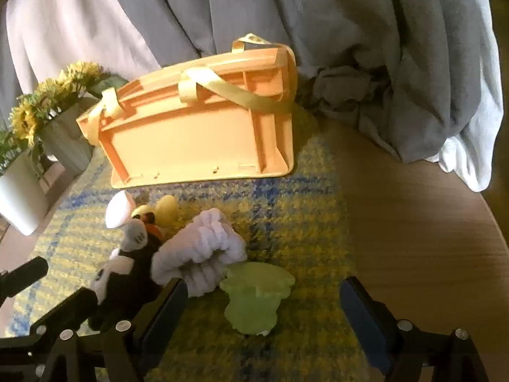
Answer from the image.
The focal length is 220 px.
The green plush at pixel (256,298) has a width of 1.8 inches.
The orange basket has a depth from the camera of 9.7 inches.
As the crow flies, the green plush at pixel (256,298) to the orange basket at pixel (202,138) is 7.5 inches.
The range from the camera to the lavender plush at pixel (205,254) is 6.7 inches.
